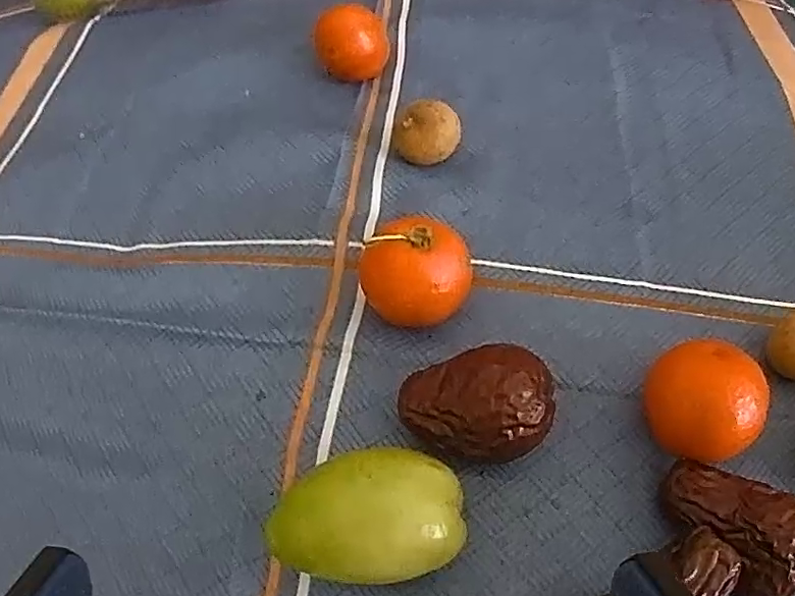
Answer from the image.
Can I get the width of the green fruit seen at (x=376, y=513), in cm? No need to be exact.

3

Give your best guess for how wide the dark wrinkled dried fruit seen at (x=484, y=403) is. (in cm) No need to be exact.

4

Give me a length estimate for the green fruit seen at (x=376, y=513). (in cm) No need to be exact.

5

